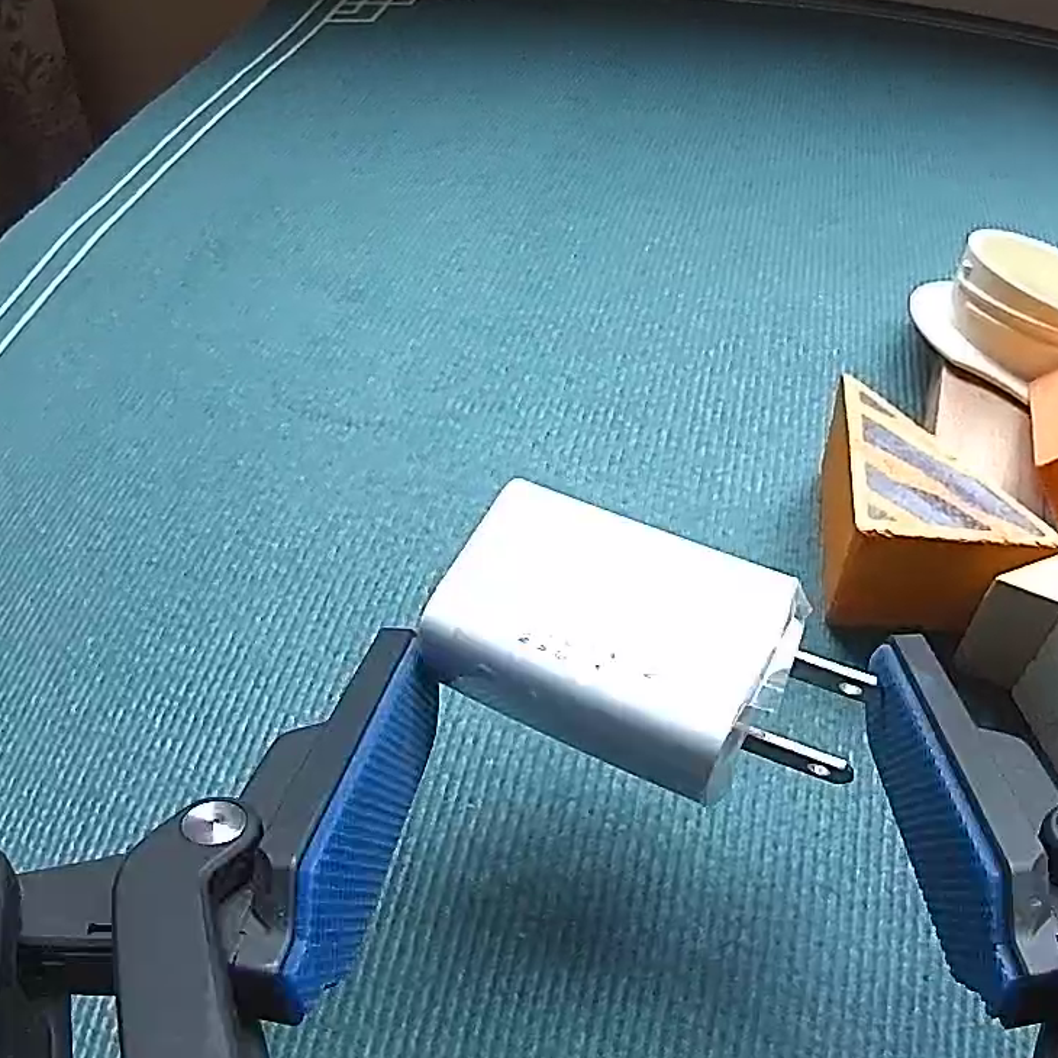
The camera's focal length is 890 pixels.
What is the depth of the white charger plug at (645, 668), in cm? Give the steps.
Physical span ~ 3.0 cm
Edge pixels: (611, 763), (691, 542)
Span in pixels = sqrt((691 - 611)**2 + (763 - 542)**2) = 235 px
Depth = focal length * physical span / span in pixels = 890 * 3.0 / 235 = 11.4 cm
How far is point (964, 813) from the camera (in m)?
0.081
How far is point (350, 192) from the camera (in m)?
0.283
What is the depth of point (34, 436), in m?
0.198
